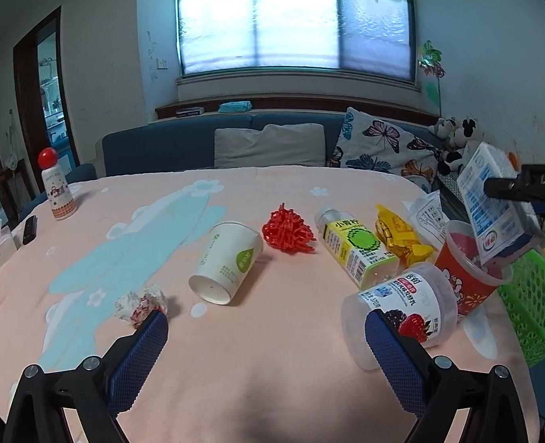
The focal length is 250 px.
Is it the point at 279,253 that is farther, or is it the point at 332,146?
the point at 332,146

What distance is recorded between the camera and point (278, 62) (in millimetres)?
1737

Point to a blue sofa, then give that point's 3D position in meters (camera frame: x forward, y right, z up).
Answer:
(185, 151), at (1.326, -0.498, 0.414)

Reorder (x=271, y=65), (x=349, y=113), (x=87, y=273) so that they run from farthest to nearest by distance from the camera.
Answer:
(x=271, y=65)
(x=349, y=113)
(x=87, y=273)

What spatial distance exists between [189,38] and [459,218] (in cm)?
239.3

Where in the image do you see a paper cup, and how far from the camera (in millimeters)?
(227, 263), 257 millimeters

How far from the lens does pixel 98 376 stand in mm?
52

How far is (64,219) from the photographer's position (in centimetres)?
46.5

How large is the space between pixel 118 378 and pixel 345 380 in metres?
0.202

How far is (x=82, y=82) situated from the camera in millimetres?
1204

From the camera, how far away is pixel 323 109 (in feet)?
4.738

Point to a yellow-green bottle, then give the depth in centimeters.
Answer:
[353,247], 28.9 centimeters

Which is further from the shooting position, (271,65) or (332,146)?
(271,65)

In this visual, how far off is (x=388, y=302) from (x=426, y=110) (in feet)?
6.652

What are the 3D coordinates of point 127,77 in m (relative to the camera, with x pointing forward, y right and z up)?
(1.238, -0.959, 1.003)

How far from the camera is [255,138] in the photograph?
1.217 meters

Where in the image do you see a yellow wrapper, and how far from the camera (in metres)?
(401, 231), 0.277 metres

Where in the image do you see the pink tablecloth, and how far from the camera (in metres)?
(265, 371), 0.200 metres

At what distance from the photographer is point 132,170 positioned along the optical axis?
4.554 ft

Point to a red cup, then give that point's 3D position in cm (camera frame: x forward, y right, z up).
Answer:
(465,275), at (16.2, 16.9, -4.2)

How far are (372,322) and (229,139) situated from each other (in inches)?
50.23

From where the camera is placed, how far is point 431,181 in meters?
1.137

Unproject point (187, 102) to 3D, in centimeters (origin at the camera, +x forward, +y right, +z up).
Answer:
(152.5, -58.7, 85.0)
